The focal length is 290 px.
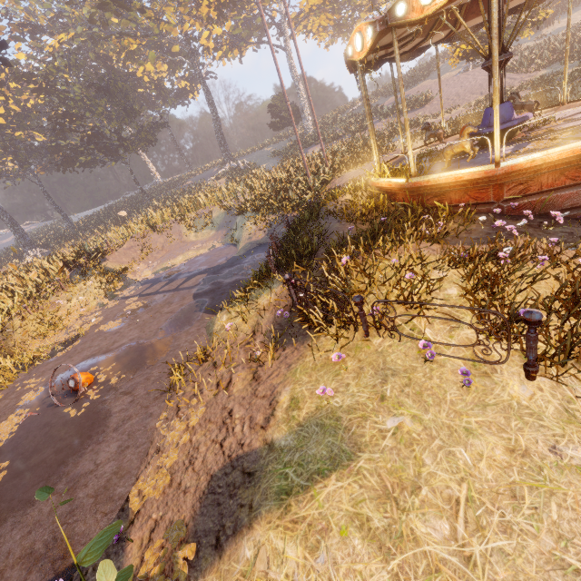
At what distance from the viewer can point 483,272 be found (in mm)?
4688

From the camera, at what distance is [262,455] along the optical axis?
3.81m

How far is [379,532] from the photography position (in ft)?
8.30

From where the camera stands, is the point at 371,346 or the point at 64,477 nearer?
the point at 371,346

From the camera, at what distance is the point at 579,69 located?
16.5 meters

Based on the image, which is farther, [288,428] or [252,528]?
[288,428]

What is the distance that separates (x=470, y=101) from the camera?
2325cm

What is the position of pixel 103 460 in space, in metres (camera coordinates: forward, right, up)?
(5.07, -3.26, -2.97)

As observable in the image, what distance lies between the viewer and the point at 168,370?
22.8 feet

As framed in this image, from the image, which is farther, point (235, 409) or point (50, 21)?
point (50, 21)

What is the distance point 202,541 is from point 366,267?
498 cm

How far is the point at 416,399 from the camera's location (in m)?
3.47

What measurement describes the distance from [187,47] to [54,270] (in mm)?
36580

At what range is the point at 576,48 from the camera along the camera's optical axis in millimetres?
20359

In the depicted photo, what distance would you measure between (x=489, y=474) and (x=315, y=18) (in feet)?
170

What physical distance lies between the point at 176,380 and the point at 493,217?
312 inches

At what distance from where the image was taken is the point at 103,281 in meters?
15.3

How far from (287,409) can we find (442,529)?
7.40 feet

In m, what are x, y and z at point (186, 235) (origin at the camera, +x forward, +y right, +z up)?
(20.08, -7.18, 3.80)

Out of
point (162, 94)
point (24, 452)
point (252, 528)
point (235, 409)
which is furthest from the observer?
point (162, 94)

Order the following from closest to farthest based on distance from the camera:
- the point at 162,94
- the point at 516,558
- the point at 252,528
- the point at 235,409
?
the point at 516,558 < the point at 252,528 < the point at 235,409 < the point at 162,94

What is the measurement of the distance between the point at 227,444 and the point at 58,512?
2.84 metres

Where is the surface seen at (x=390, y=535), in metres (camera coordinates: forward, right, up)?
(2.48, 0.86, -2.09)
